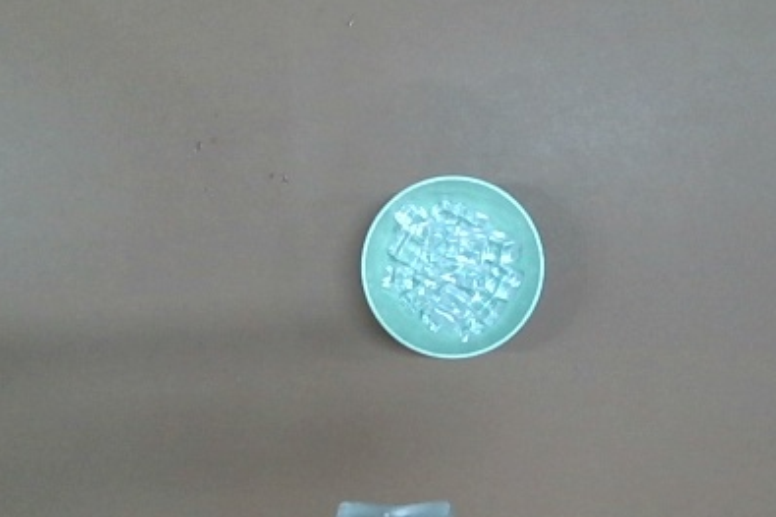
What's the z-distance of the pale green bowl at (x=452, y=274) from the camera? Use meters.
0.586
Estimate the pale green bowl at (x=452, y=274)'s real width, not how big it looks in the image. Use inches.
5.4
